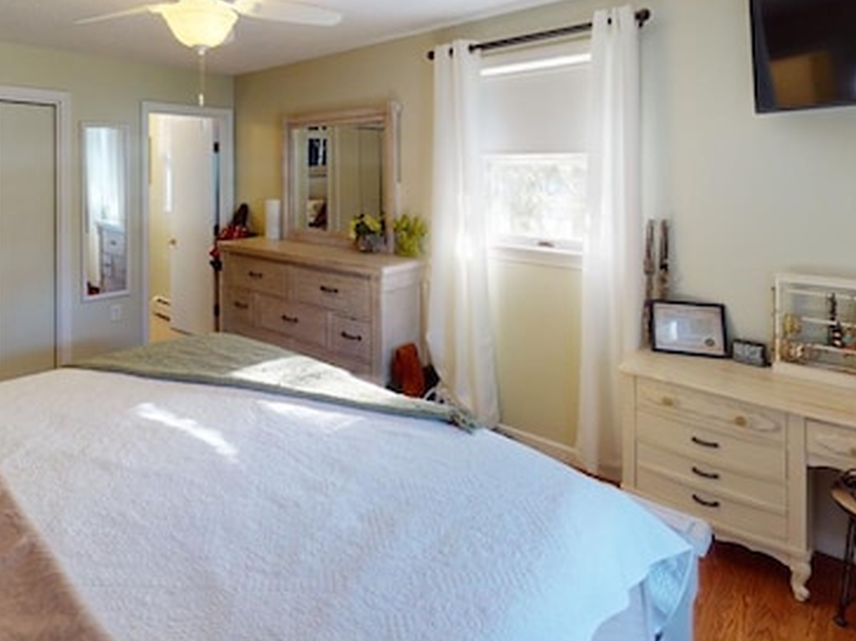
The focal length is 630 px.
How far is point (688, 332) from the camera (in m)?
2.656
